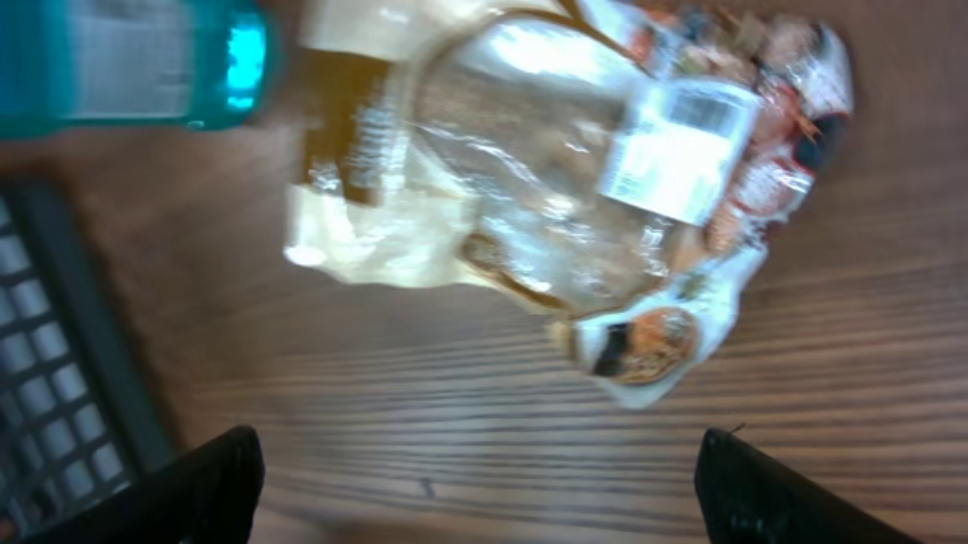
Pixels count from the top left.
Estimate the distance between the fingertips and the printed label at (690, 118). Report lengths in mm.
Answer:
147 mm.
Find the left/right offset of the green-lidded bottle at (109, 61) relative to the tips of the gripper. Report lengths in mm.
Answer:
Left by 173 mm.
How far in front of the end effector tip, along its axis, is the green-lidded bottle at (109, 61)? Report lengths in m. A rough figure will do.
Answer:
0.17 m.
